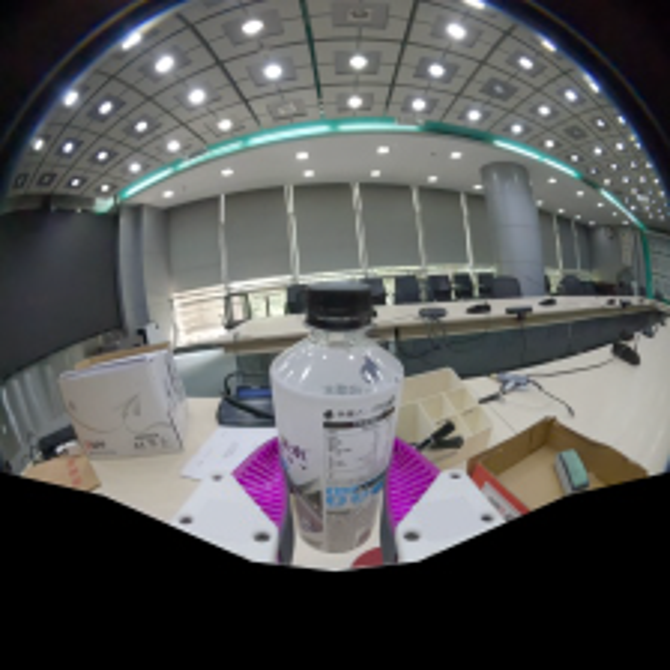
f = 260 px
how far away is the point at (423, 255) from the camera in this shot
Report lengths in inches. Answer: It's roughly 206.0 in from the lens.
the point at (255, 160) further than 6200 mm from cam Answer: Nope.
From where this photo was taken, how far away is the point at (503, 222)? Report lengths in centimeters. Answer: 333.9 cm or so.
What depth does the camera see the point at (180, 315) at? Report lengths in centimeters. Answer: The point at (180, 315) sits about 467.8 cm away.
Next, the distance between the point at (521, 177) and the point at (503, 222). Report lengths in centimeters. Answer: approx 98.2 cm
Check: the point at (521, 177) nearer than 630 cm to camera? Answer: Yep.
